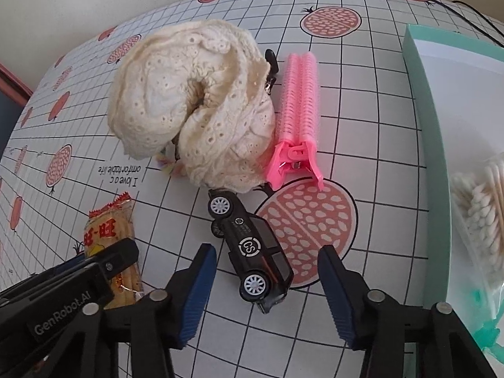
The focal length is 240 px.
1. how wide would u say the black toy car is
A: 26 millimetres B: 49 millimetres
A
